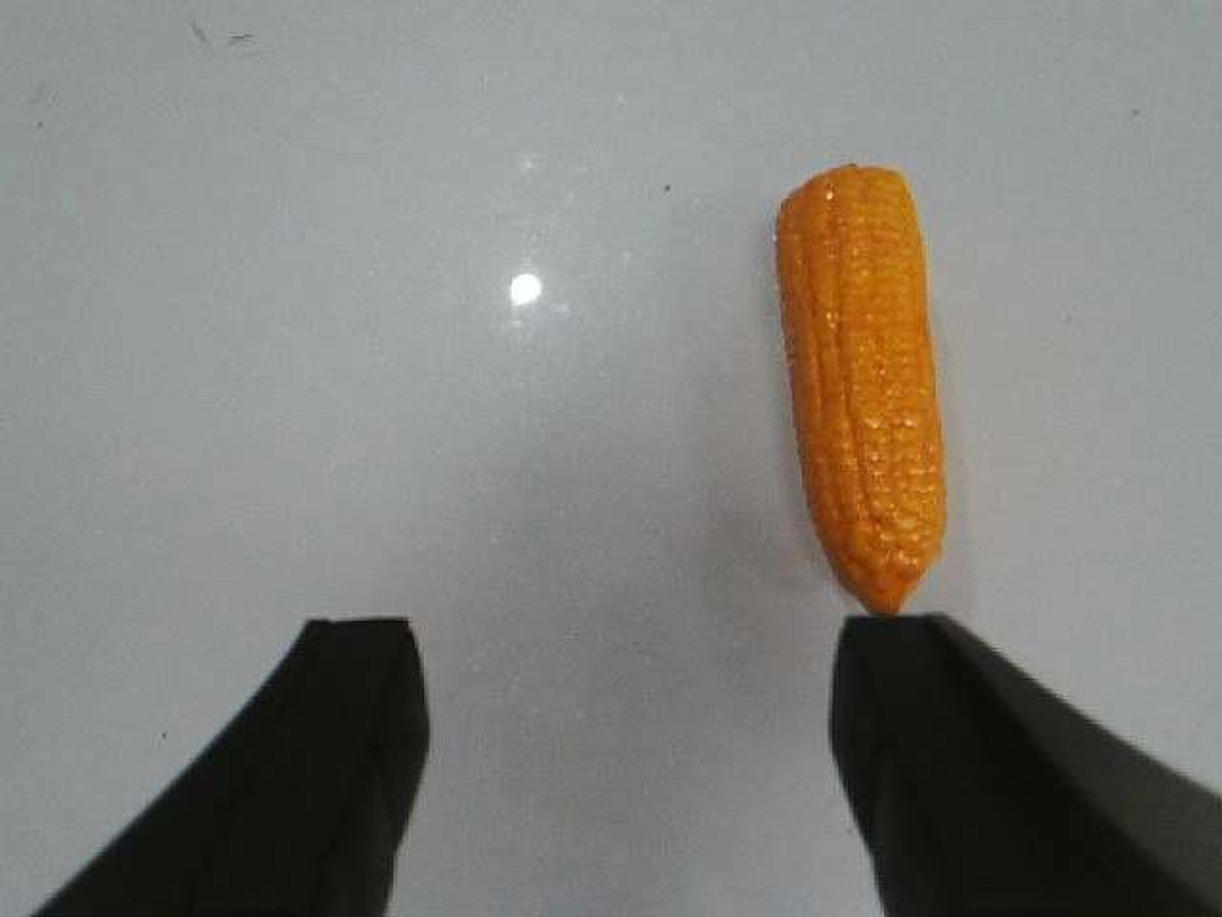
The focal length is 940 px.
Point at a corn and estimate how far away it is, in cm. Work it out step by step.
Location: (863, 415)
Edge pixels: (793, 396), (935, 382)
Span in the image = √((935 - 793)² + (396 - 382)²) = 143 px
True span ≈ 3.9 cm
Distance from the camera = focal length × true span / span in the image = 940 × 3.9 / 143 = 25.6 cm
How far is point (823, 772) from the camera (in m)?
0.27
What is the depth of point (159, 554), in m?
0.32
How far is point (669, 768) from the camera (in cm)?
27.3
